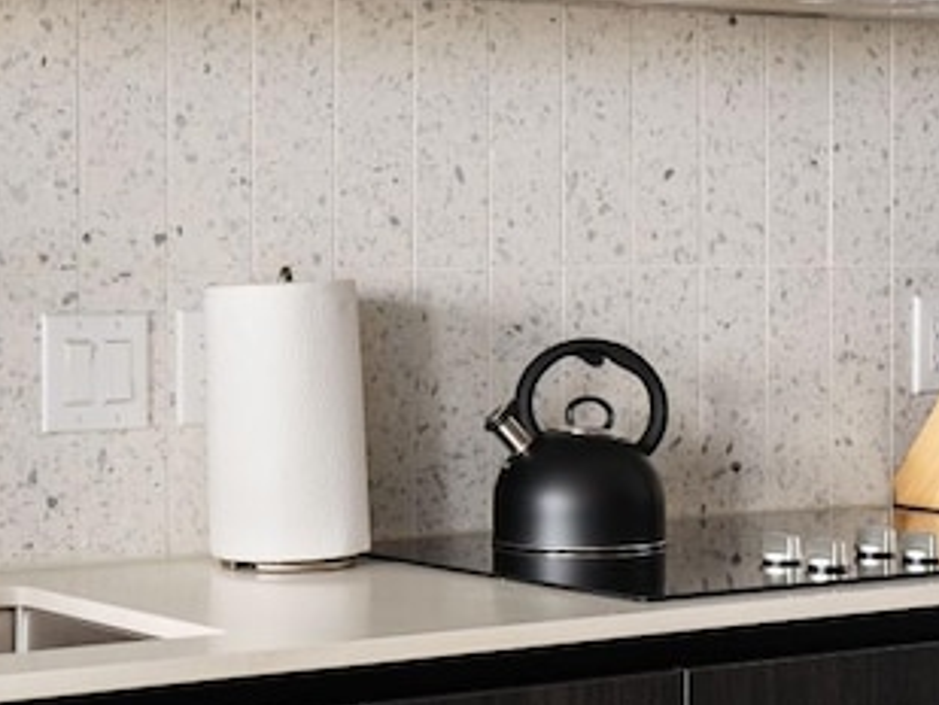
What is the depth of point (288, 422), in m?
2.900
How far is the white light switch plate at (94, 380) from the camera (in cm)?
299.0
